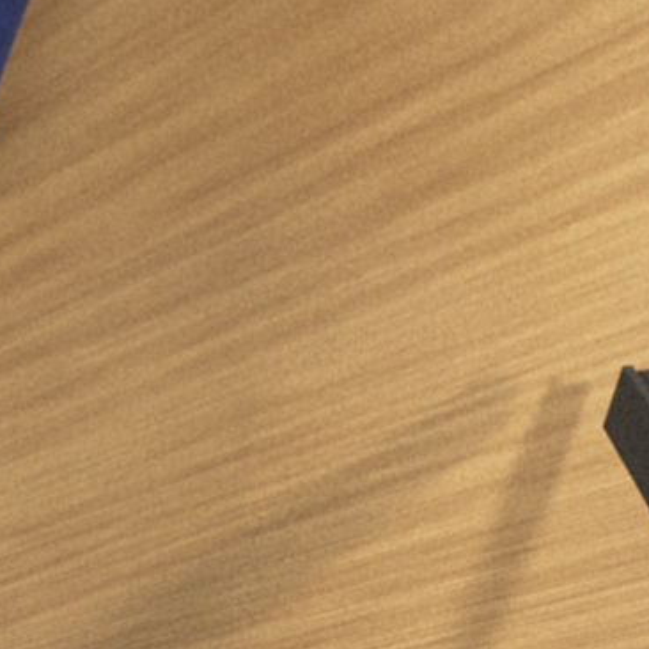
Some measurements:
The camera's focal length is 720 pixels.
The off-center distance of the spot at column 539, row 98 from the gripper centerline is 1.6 inches to the right.
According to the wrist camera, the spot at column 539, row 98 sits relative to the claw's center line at 1.6 inches up.
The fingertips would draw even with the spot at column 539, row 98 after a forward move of 0.6 inches.
